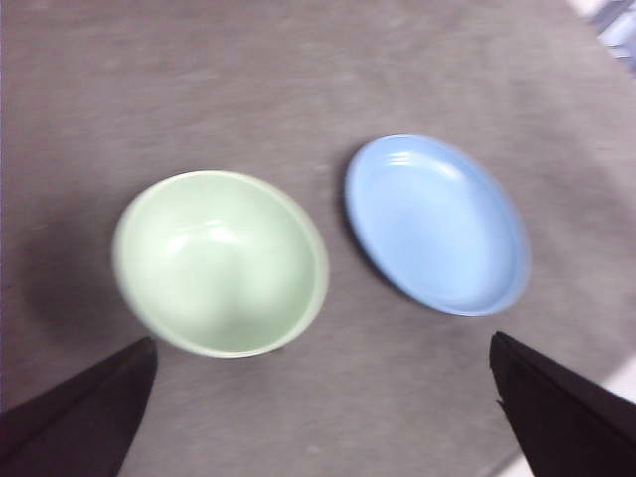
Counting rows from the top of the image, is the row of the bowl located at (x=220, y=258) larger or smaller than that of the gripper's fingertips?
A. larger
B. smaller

B.

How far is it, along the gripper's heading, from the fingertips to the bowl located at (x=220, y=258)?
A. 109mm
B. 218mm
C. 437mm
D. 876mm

B.

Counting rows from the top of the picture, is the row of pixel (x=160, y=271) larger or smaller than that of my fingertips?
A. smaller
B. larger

A.

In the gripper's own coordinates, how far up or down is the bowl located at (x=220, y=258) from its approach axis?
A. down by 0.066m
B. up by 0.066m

A.

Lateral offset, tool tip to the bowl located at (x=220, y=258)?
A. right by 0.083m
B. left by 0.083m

B.

